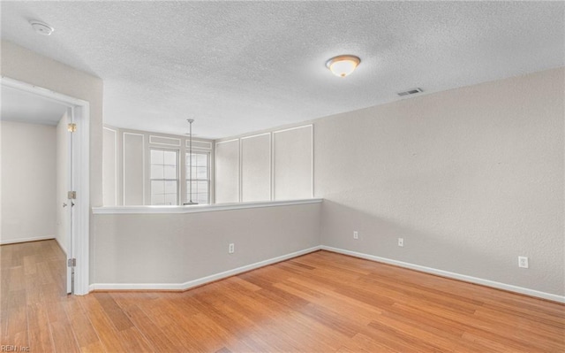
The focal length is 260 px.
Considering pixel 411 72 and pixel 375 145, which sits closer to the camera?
pixel 411 72

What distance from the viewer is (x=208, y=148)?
7398 mm

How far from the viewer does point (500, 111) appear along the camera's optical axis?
309cm

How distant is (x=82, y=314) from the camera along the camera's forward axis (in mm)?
2406

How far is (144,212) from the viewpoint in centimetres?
299

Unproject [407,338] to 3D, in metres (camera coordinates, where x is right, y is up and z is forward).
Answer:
(0.99, -1.28, 2.09)

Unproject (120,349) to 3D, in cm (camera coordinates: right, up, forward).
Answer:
(-118, -125, 192)

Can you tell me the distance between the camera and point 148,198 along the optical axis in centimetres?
639

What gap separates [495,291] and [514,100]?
7.16 feet

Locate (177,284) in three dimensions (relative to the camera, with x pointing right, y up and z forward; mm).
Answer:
(-1196, -1221, 2990)

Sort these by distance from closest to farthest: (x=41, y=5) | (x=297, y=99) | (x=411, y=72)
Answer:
(x=41, y=5) < (x=411, y=72) < (x=297, y=99)

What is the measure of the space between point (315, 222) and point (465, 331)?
277cm

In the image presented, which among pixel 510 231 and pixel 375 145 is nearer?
pixel 510 231

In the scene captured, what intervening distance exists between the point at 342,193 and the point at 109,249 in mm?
3422

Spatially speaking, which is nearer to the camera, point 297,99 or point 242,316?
point 242,316

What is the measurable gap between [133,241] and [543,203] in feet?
14.8

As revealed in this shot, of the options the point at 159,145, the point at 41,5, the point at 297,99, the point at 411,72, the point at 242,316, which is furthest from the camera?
the point at 159,145

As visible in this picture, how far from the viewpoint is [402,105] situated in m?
3.88

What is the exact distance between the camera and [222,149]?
7230 millimetres

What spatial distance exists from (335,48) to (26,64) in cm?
281

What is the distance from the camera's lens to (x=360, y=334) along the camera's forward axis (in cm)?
214

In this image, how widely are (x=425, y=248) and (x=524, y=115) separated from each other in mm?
1945

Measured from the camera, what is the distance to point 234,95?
3695 mm
